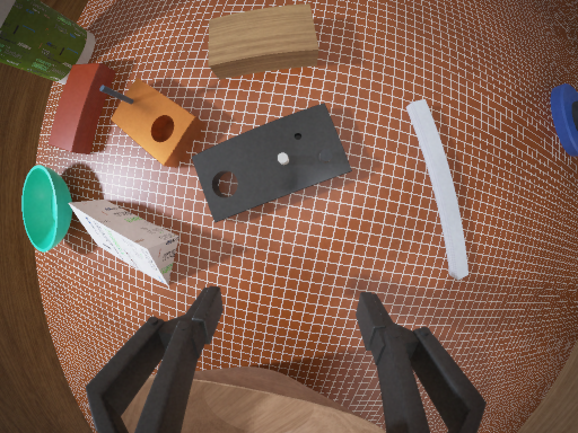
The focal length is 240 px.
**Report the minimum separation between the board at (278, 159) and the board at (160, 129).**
0.012 meters

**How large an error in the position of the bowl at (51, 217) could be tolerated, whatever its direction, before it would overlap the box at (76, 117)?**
0.021 meters

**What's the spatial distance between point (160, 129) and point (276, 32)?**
0.112 meters

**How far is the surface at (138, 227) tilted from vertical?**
0°

